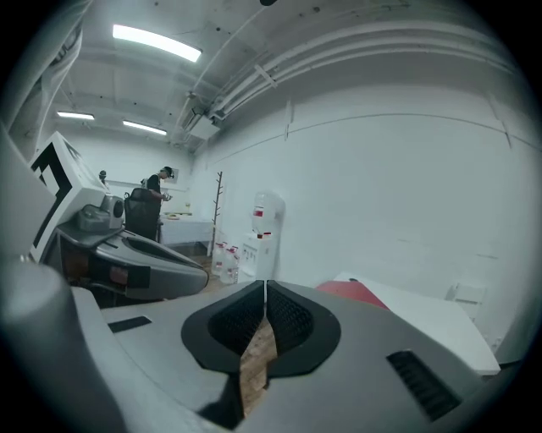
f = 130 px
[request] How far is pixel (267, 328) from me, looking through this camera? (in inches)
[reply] 41.0
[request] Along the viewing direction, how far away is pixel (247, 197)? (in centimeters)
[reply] 179.7
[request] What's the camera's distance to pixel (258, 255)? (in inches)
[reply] 47.2
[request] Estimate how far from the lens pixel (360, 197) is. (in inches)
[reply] 35.9
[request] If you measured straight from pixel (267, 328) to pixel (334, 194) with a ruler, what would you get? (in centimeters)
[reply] 144.4
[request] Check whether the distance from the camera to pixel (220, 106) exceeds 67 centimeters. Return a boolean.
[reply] True
